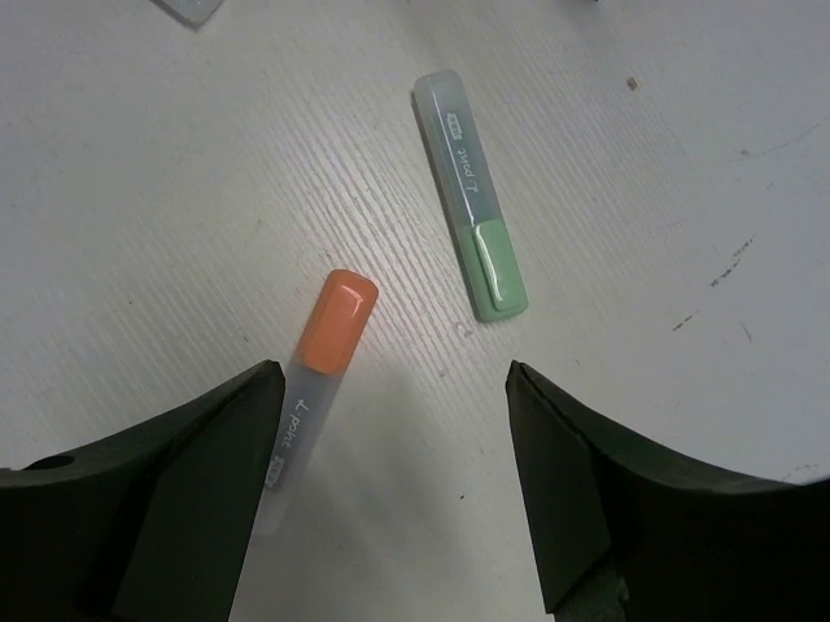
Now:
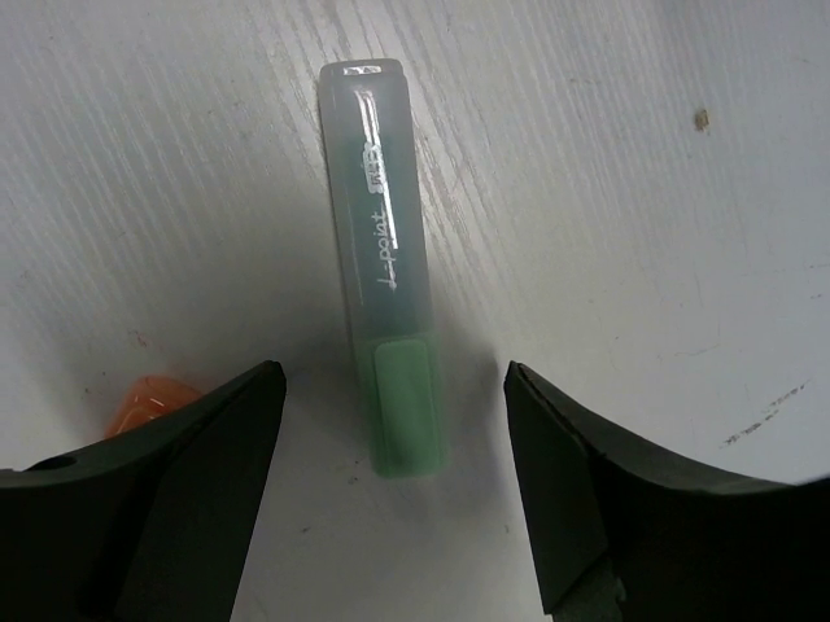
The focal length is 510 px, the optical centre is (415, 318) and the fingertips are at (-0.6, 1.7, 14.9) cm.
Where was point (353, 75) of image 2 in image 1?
[432, 81]
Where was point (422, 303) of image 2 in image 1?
[492, 198]
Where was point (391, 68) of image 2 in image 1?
[450, 75]
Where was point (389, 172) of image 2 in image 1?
[463, 127]
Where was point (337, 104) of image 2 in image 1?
[426, 97]
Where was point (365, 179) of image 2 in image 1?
[450, 132]
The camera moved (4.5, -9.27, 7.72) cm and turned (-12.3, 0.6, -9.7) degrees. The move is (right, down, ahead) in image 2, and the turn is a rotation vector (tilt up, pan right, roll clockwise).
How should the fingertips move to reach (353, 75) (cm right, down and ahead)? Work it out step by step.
Same point in image 1: (432, 81)
Lens distortion: small
Corrected for the turn = (432, 81) rotated by (12.3, -0.6, 9.7) degrees = (484, -62)
Disparity in y = -62 - 75 = -137 px
Pixels from centre = -62 - 318 = -380 px
Depth = (focal length × move down - pixels from centre × move ahead) / disparity = (510 × (-9.27) - (-380) × 7.72) / (-137) = (-4727.7 - (-2933.6)) / (-137) = -1794.1 / (-137) = 13.1 cm
Right of the camera = (x - centre x) × depth / focal length = (353 - 415) × 13.1 / 510 = -1.6 cm
Down from the camera = (y - centre y) × depth / focal length = (75 - 318) × 13.1 / 510 = -6.2 cm
Offset = (right, down, depth) - fingertips = (-1.6, -6.2, 13.1) - (-0.6, 1.7, 14.9) = (-1.0, -7.9, -1.8) cm
Between the fingers? no
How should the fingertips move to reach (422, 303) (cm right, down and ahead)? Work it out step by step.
Same point in image 1: (492, 198)
Lens distortion: small
Corrected for the turn = (492, 198) rotated by (12.3, -0.6, 9.7) degrees = (522, 91)
Disparity in y = 91 - 303 = -212 px
Pixels from centre = 91 - 318 = -227 px
Depth = (focal length × move down - pixels from centre × move ahead) / disparity = (510 × (-9.27) - (-227) × 7.72) / (-212) = (-4727.7 - (-1752.44)) / (-212) = -2975.26 / (-212) = 14.0 cm
Right of the camera = (x - centre x) × depth / focal length = (422 - 415) × 14.0 / 510 = 0.2 cm
Down from the camera = (y - centre y) × depth / focal length = (303 - 318) × 14.0 / 510 = -0.4 cm
Offset = (right, down, depth) - fingertips = (0.2, -0.4, 14.0) - (-0.6, 1.7, 14.9) = (0.8, -2.1, -0.9) cm
Between the fingers? no
